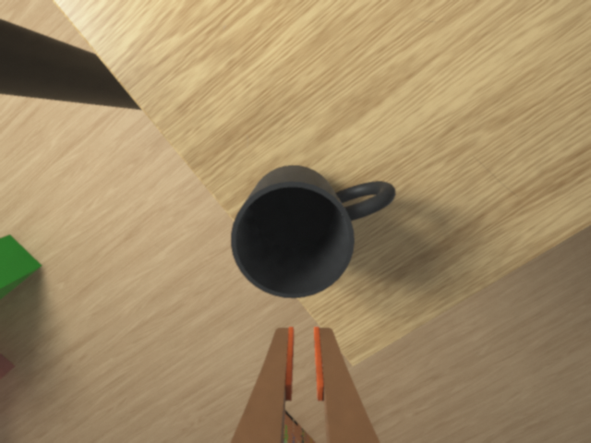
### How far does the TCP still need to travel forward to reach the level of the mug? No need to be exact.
17 centimetres forward.

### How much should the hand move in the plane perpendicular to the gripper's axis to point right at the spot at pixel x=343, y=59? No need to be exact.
About 3 centimetres right and 11 centimetres up.

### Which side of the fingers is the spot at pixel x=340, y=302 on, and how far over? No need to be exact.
My estimate is 3 centimetres right.

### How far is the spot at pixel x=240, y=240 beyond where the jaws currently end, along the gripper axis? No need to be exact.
10 centimetres from the fingertips.

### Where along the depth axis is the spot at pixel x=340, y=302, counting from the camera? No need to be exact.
Looks like 30 centimetres.

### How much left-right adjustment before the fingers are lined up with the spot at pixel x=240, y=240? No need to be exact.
About 4 centimetres left, I think.

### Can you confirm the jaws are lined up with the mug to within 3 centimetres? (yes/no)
Yes.

